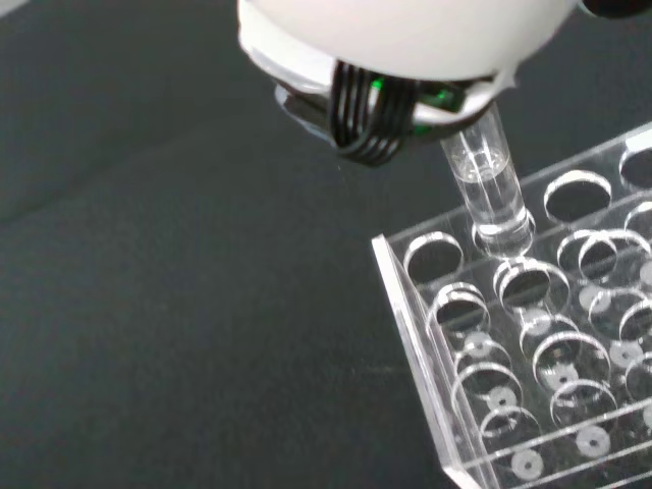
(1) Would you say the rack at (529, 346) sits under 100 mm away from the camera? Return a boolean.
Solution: false
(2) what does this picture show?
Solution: a white gripper with black ribbed fingertips is holding a clear tube with some clear liquid in it at a see-through rack with round holes, all on a dark surface.
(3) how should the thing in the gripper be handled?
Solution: gently, and kept upright so it doesn't spill
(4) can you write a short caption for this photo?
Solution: a robot gripper holds a clear tube of liquid over a transparent rack.
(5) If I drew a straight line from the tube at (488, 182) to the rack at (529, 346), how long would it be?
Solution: The straight-line distance between the tube at (488, 182) and the rack at (529, 346) is 75 mm.
